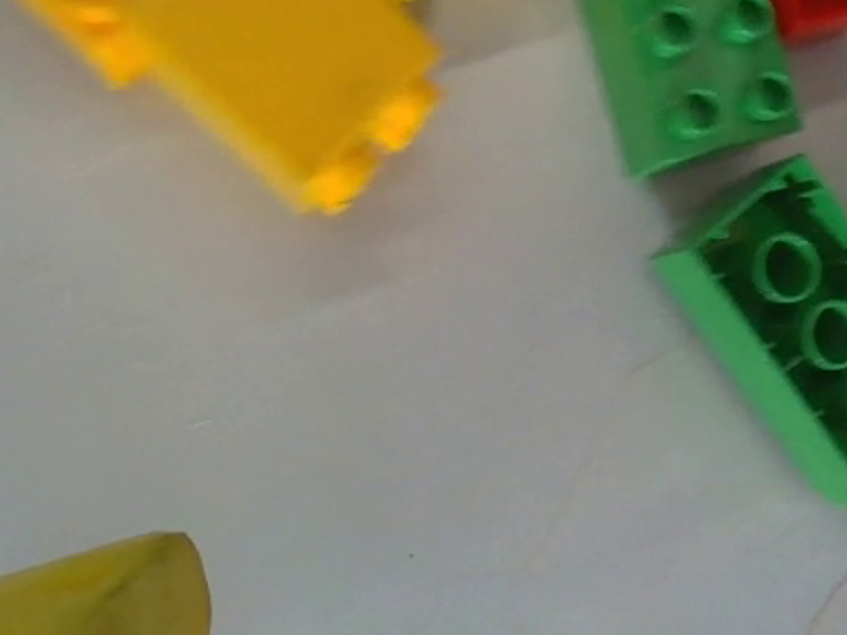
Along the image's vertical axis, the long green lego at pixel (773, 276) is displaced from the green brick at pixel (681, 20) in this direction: down.
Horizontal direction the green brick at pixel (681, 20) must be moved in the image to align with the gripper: left.
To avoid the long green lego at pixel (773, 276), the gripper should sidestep left.
